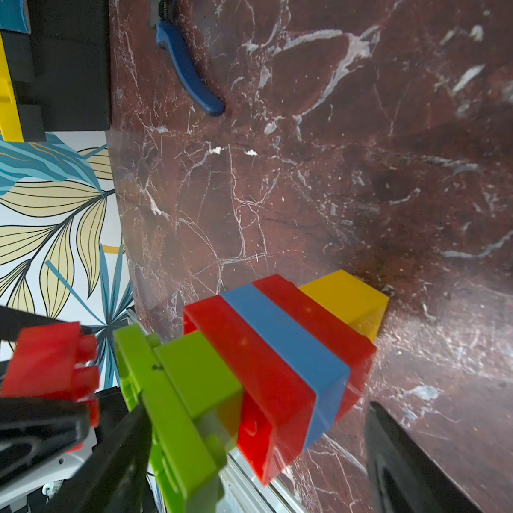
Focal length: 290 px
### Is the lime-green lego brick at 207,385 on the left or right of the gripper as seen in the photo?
left

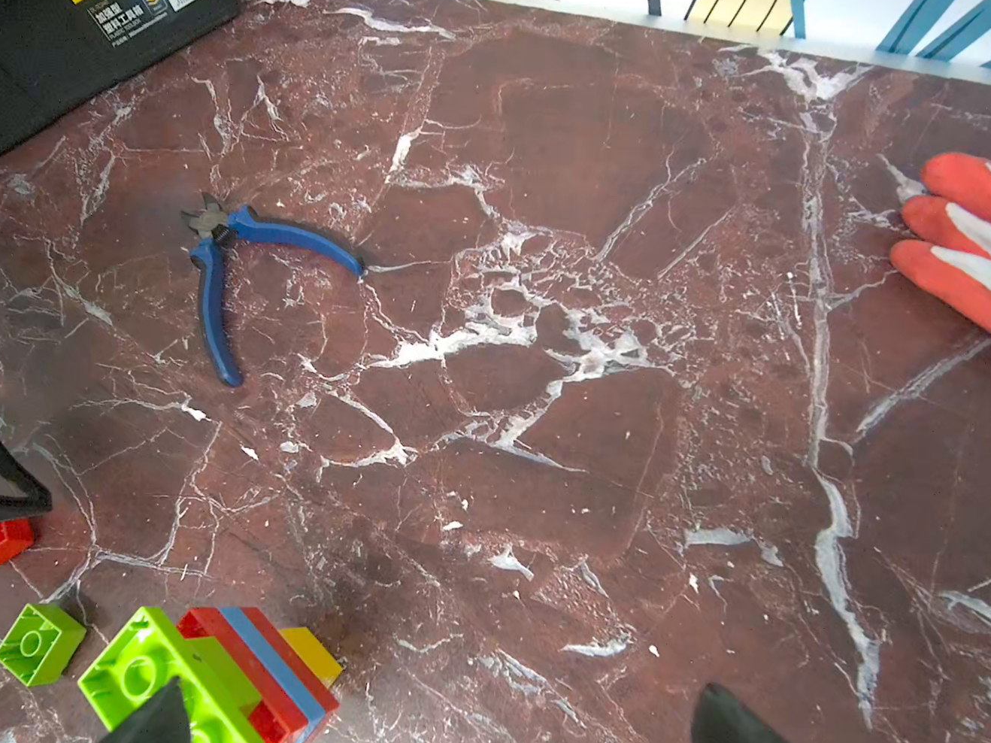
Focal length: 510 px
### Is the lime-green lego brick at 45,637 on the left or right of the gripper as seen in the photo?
left

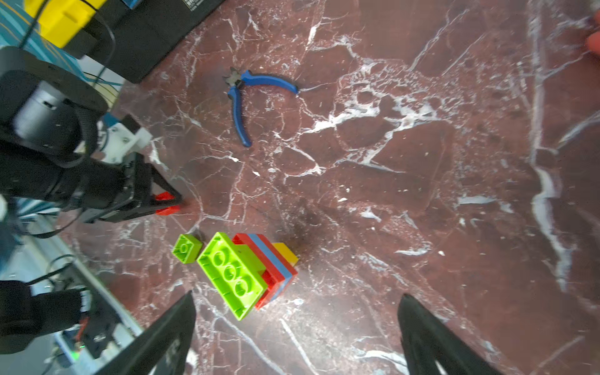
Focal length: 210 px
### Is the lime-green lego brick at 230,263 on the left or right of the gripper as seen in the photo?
left

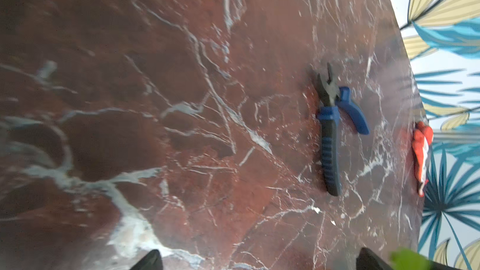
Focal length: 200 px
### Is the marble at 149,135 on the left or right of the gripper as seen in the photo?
left

